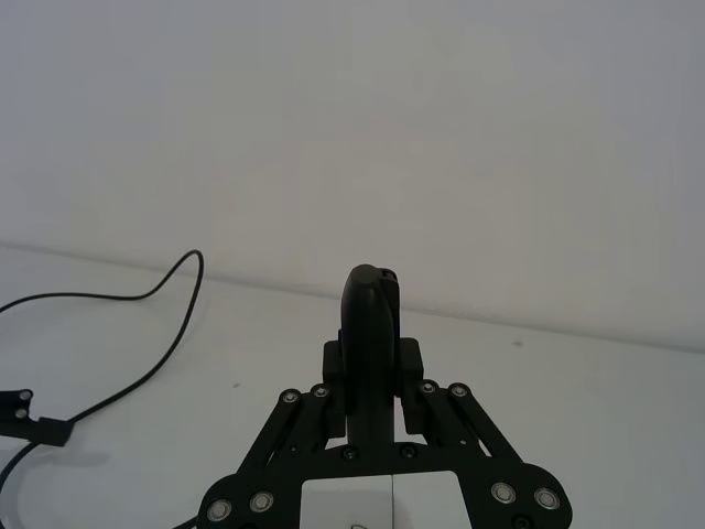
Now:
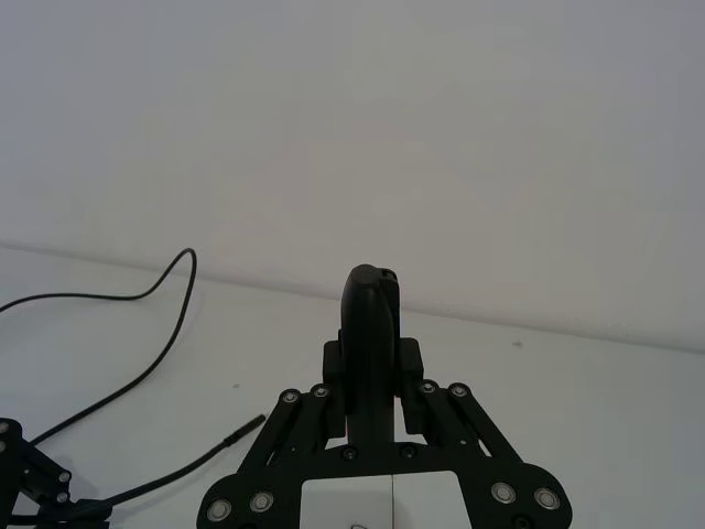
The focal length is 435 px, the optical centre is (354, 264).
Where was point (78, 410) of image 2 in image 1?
[83, 411]
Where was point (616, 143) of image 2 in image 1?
[617, 144]
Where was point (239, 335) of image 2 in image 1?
[242, 335]
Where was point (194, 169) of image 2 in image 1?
[196, 169]
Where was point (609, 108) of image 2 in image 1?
[610, 109]
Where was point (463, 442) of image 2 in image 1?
on the gripper
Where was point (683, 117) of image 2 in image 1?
[684, 118]
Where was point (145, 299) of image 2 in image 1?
[149, 299]
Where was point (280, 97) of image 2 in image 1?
[281, 98]
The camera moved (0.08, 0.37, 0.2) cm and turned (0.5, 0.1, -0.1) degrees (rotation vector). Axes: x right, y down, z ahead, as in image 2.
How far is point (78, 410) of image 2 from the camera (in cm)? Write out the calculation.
Match in image 1: (83, 411)
Lens distortion: small
Corrected for the turn = (83, 411) rotated by (-0.5, -0.1, 0.1) degrees = (81, 415)
Disparity in y = 415 - 410 = 5 px, too small to triangulate
Depth by eye ~ 31.0 cm
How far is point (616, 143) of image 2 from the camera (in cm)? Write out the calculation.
Match in image 1: (617, 144)
Lens distortion: small
Corrected for the turn = (617, 144) rotated by (-0.5, -0.1, 0.1) degrees = (616, 149)
Disparity in y = 149 - 143 = 6 px, too small to triangulate
Depth by eye ~ 36.5 cm
